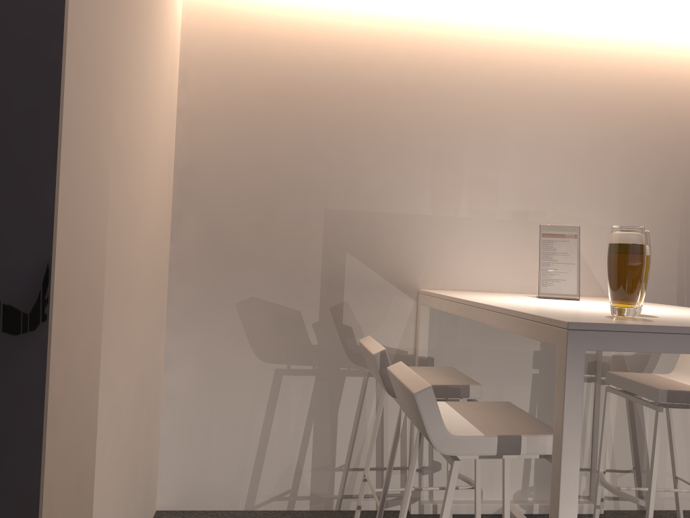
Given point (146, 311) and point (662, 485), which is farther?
point (662, 485)

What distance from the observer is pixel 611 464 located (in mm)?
3072

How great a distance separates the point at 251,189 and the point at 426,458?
157cm

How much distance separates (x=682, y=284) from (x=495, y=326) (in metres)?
1.75

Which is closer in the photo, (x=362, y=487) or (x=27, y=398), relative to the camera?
(x=27, y=398)

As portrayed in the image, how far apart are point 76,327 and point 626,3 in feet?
9.95

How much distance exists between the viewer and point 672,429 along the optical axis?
9.43 feet

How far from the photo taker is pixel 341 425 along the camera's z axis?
114 inches

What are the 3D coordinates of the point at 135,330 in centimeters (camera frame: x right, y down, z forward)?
(-76, 26, 218)

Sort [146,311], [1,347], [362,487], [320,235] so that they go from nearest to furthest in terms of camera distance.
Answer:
[1,347]
[146,311]
[362,487]
[320,235]

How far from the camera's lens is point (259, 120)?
2.85 m

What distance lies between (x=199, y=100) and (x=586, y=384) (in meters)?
2.38

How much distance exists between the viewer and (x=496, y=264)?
300 cm

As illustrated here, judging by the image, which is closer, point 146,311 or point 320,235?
point 146,311

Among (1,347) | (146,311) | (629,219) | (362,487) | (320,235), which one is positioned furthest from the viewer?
(629,219)

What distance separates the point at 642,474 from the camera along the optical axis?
10.1 feet

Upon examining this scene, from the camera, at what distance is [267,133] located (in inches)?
112

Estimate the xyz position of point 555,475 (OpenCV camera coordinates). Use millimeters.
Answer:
(523, 536, 1483)

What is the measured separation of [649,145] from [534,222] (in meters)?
0.75

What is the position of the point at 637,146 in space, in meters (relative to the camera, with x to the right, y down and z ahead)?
(1.51, -0.58, 3.08)

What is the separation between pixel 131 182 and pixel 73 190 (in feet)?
1.88

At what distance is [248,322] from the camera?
112 inches

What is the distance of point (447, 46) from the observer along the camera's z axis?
117 inches
